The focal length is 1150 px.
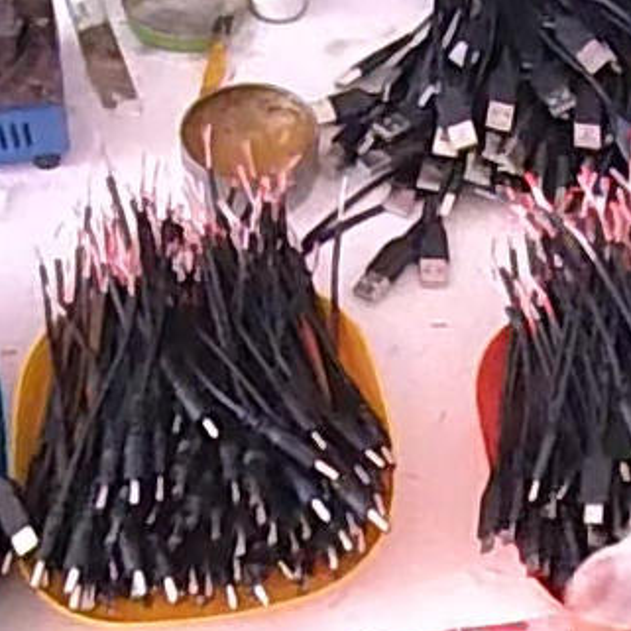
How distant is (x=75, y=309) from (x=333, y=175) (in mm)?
150

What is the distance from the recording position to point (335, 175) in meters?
0.543

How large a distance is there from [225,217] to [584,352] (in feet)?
0.482

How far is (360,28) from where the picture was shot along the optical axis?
0.609 metres

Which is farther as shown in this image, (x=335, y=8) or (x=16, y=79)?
(x=335, y=8)

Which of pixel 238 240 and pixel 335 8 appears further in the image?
pixel 335 8

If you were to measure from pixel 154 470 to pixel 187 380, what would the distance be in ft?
0.110

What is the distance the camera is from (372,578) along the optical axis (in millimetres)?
432

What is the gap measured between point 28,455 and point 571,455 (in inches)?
7.68

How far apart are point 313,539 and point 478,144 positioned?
8.45 inches

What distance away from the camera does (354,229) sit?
532mm

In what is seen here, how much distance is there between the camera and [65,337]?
0.451m

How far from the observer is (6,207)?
53.5 cm

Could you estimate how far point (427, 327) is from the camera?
0.502 m

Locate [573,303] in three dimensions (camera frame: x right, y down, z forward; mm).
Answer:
(99, -5, 439)

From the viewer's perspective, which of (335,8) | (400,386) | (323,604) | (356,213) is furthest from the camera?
(335,8)

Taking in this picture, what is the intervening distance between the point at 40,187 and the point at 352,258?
15.6cm

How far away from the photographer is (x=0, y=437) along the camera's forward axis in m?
0.424

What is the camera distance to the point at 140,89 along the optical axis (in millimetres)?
578

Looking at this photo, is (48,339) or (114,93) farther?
(114,93)

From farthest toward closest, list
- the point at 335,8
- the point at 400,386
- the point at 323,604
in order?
the point at 335,8 → the point at 400,386 → the point at 323,604

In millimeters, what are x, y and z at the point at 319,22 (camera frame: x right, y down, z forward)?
(2, -158, 610)

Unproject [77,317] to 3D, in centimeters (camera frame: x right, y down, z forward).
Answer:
(-9.3, 0.1, 45.2)
